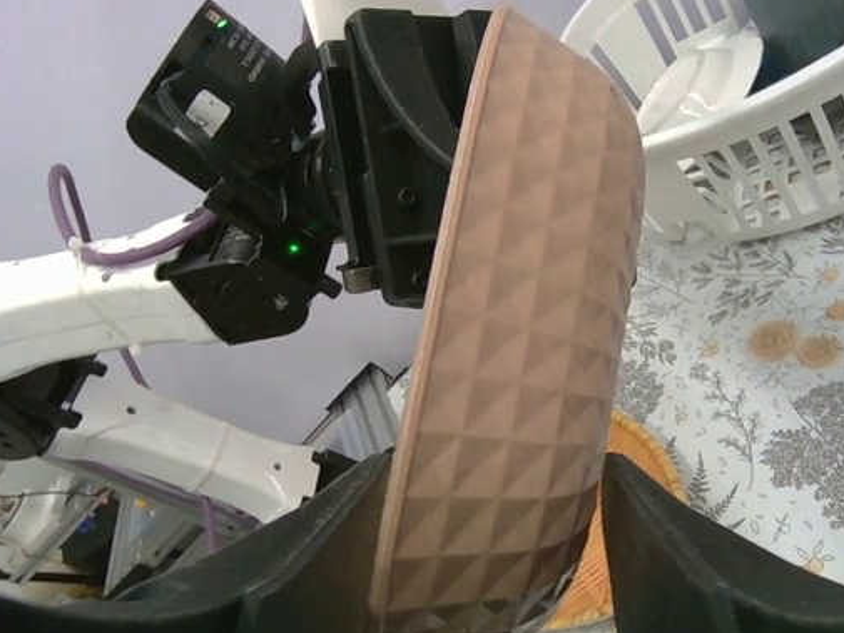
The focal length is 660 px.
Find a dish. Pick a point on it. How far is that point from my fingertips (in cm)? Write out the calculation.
Where the fingertips would meet: at (497, 466), depth ~ 14.9 cm
Dish: at (712, 74), depth ~ 61.8 cm
Ahead = object depth - fingertip depth = 61.8 - 14.9 = 46.9 cm
Right of the fingertips ~ 20.0 cm
Down from the fingertips ~ -31.1 cm
Distance = sqrt(ahead**2 + right**2 + down**2) = sqrt(46.9**2 + 20.0**2 + (-31.1)**2) = 59.7 cm
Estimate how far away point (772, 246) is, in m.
0.581
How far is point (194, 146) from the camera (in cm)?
28.0
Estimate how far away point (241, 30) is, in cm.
27.6
